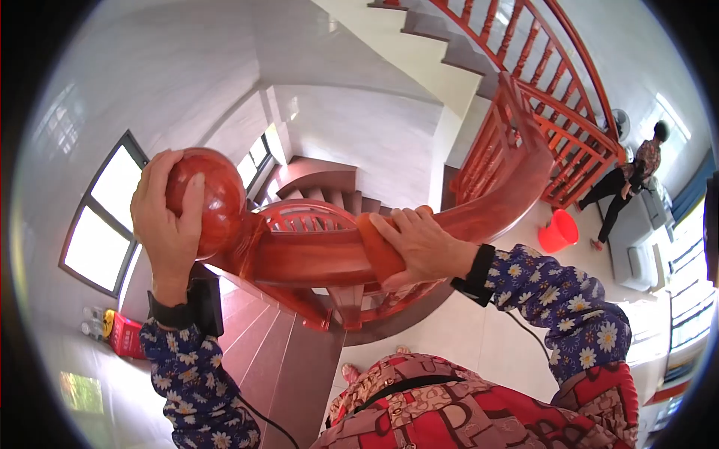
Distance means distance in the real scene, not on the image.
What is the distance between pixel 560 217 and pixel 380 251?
1.738m

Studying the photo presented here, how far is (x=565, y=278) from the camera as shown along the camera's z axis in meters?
0.208

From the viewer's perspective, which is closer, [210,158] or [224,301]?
[210,158]

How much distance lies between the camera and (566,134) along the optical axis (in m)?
1.138

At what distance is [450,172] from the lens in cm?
172.9

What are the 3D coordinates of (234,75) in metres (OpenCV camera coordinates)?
(-1.607, -1.809, 1.899)

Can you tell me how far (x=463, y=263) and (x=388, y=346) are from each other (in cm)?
103.0

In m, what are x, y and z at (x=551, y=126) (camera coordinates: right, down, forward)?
(1.302, -0.747, 1.158)

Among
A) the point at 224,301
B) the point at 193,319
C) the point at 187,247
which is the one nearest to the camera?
the point at 187,247

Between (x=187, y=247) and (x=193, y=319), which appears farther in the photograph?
(x=193, y=319)

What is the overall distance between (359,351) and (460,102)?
164.3 cm

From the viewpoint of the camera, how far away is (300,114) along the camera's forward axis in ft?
11.614

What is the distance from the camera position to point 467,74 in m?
1.081

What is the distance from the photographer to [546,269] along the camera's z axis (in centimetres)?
23.0

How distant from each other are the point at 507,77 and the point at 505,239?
3.626ft

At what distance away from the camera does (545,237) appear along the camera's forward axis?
4.701 feet

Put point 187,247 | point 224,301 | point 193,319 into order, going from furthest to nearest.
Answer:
point 224,301, point 193,319, point 187,247

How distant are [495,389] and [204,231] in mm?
352

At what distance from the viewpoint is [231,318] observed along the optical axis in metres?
1.549

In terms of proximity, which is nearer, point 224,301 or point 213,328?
point 213,328

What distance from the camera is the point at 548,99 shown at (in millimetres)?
971

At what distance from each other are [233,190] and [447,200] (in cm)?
153.2

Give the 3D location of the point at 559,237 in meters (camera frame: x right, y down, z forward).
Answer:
(1.464, 0.060, 1.357)
